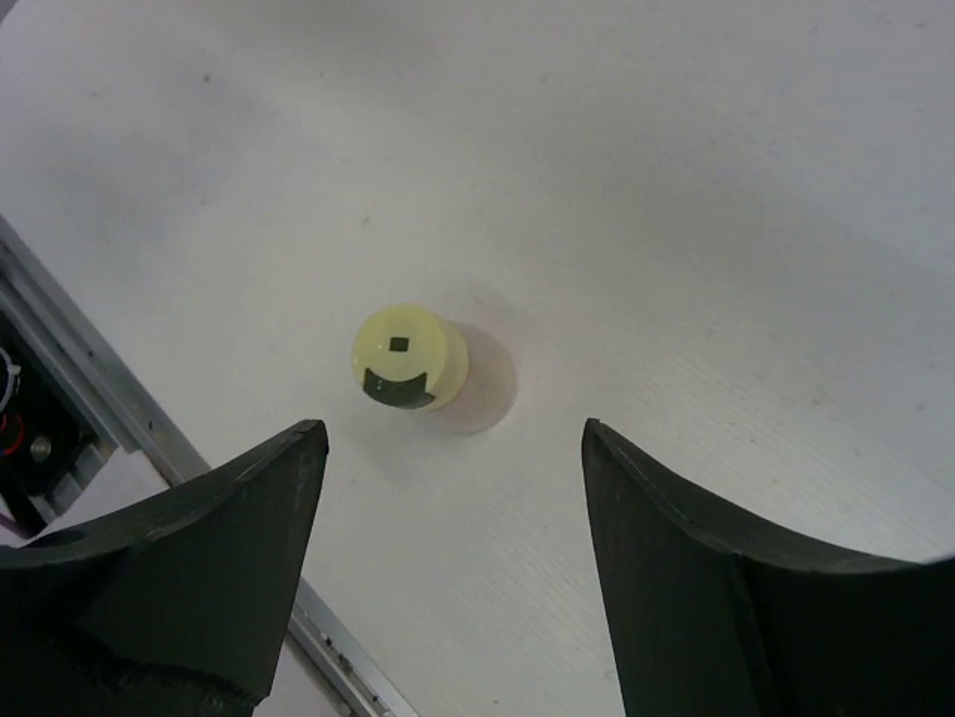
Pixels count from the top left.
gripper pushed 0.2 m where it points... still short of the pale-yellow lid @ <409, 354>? Nope
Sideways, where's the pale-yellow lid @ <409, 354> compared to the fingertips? Estimate: 0.025 m to the left.
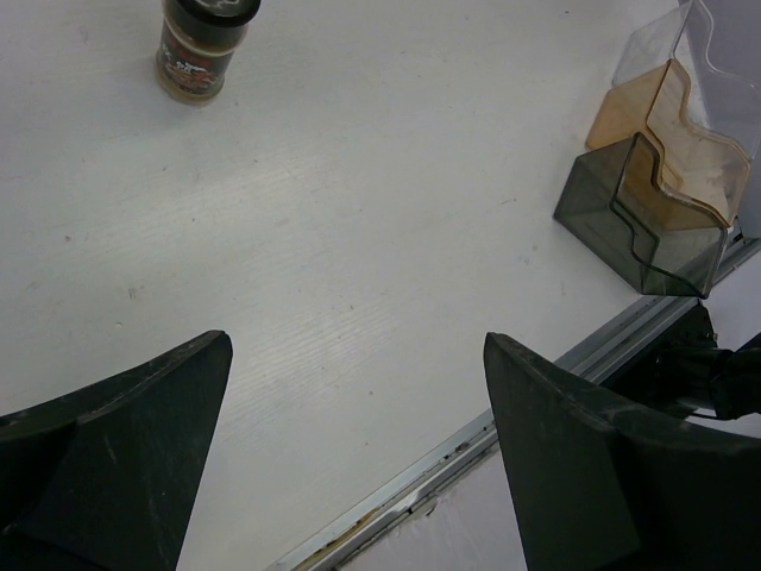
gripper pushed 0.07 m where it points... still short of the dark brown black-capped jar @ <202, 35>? Yep
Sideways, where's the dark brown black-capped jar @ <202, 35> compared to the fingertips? Estimate: 0.073 m to the left.
